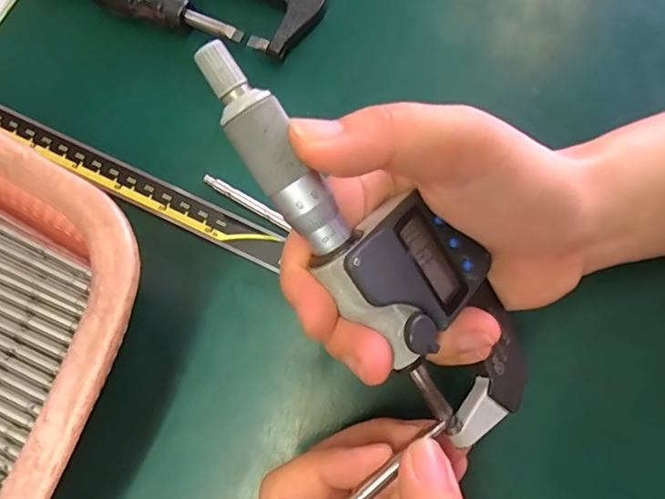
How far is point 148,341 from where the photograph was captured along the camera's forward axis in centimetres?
23.9

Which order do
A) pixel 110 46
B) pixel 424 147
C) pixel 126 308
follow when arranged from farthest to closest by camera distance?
pixel 110 46 > pixel 126 308 > pixel 424 147

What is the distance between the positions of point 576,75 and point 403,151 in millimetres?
172

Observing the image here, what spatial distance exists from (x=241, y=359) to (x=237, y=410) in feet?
0.074

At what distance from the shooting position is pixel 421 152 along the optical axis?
14.9 cm

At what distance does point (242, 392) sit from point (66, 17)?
21.8cm

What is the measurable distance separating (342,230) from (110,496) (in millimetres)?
167

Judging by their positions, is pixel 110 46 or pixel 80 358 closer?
pixel 80 358

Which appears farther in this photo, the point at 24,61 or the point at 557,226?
the point at 24,61

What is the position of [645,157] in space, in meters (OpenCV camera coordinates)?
(0.105, -0.031, 0.176)

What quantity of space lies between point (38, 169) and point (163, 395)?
0.112 meters

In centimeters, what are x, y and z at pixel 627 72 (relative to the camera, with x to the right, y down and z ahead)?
(14.9, -9.0, 26.4)

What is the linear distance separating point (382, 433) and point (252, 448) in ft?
0.235

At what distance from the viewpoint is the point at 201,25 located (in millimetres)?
266

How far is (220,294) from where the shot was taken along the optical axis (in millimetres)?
244

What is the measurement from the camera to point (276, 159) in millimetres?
148

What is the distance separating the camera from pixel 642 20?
26.6 centimetres

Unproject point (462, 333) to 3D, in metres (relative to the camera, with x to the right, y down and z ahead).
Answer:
(0.042, 0.028, 0.170)

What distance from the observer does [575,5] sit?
0.896ft

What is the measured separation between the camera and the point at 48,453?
162 millimetres

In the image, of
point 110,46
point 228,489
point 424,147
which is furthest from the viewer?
point 110,46

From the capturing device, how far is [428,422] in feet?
0.599

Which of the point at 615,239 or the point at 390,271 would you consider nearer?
the point at 390,271
